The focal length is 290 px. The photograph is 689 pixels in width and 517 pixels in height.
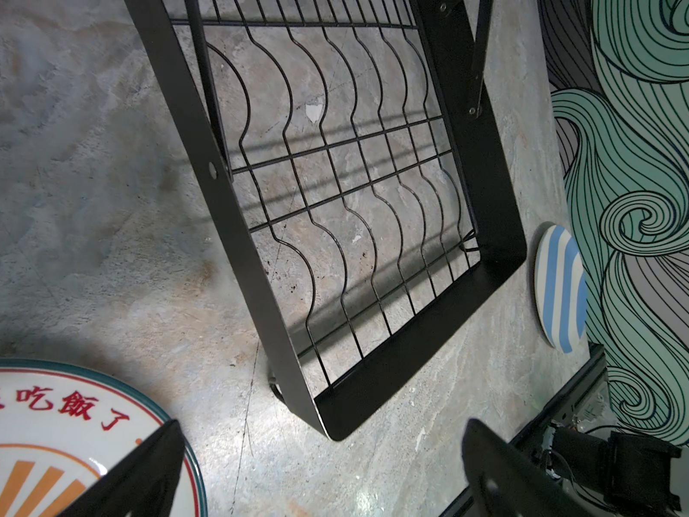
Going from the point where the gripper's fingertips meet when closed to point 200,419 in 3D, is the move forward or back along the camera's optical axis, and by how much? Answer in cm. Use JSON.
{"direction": "forward", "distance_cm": 8.6}

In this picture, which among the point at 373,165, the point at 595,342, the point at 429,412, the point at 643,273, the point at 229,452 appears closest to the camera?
the point at 229,452

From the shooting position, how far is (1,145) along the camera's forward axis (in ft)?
0.444

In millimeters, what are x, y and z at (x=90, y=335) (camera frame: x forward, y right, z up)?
(151, -143, -40)

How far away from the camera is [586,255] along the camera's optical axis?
0.636 m

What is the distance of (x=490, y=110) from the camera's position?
295 mm

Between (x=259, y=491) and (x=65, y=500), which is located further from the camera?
(x=259, y=491)

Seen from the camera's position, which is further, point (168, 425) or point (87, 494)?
point (168, 425)

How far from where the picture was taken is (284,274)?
0.721 feet

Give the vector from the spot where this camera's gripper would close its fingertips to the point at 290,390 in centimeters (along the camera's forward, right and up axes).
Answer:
(7.7, -2.6, -2.2)

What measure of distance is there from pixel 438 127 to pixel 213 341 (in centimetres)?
31.2

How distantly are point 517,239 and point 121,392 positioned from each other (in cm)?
35.8

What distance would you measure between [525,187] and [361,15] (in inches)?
14.09

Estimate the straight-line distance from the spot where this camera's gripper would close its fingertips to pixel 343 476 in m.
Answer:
0.190

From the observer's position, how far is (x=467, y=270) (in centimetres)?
34.1

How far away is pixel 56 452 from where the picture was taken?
0.458 ft

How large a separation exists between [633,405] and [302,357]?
0.753 metres

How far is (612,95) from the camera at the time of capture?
578 mm

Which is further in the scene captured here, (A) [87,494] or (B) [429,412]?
(B) [429,412]

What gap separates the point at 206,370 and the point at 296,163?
15.6 centimetres

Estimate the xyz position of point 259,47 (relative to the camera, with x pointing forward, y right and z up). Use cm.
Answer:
(21.6, -6.4, 14.8)

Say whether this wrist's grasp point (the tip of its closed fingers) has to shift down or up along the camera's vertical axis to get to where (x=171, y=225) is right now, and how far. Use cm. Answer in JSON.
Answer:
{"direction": "up", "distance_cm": 7.2}

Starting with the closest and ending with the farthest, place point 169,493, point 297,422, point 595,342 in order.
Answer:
point 169,493, point 297,422, point 595,342

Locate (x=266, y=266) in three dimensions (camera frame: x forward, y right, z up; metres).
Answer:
(0.213, -0.059, -0.006)

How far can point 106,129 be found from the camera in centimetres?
16.2

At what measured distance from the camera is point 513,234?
321 mm

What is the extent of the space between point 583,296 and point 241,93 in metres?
0.661
